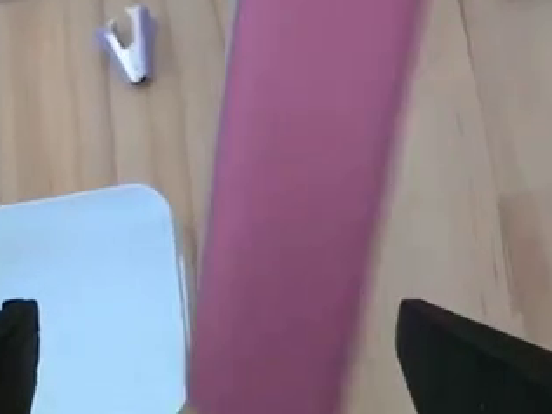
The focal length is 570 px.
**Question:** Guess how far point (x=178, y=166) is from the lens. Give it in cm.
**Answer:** approx. 40.9 centimeters

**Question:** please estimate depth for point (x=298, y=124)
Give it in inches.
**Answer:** approx. 3.8 inches

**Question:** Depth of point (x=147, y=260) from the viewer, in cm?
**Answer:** approx. 39.2 centimeters

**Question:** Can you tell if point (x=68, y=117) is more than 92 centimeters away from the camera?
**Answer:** no

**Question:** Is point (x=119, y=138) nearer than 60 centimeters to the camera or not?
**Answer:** yes

